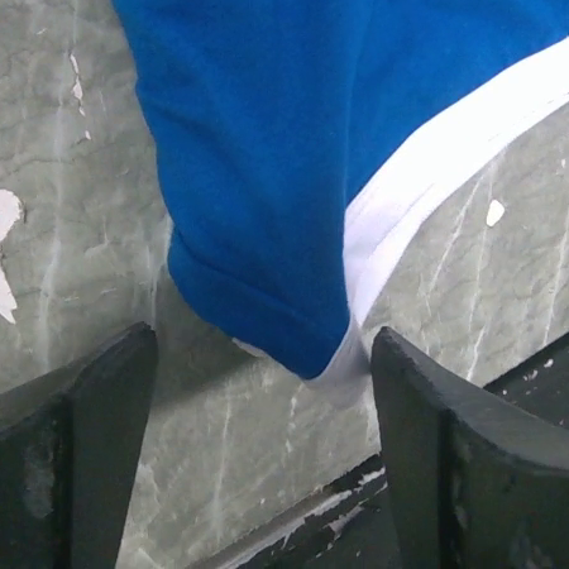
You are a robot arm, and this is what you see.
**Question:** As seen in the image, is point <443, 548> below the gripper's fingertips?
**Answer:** Yes.

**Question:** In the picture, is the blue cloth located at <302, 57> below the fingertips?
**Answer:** No.

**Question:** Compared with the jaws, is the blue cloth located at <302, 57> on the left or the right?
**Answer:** Confirmed: right.

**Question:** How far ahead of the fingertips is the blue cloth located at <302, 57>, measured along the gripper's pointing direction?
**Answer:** Estimated 3.8cm.

